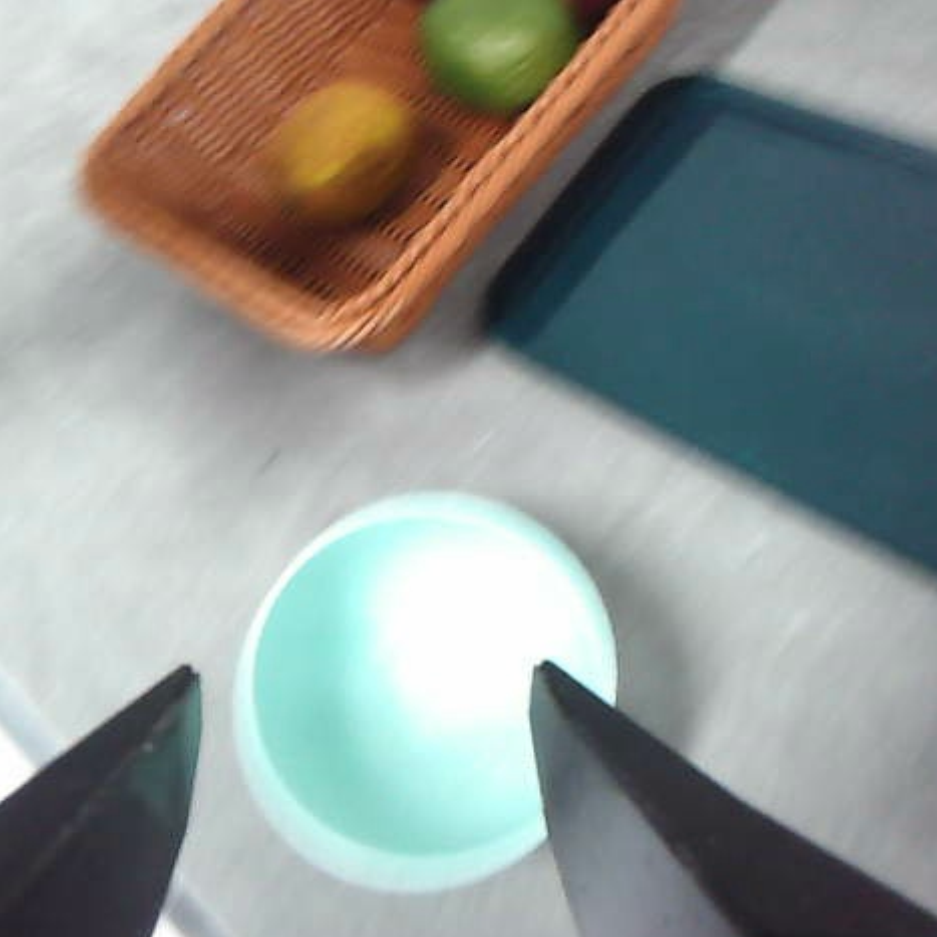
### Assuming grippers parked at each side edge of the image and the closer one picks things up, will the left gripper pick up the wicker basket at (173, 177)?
Yes

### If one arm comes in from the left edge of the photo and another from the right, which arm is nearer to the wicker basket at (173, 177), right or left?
Left

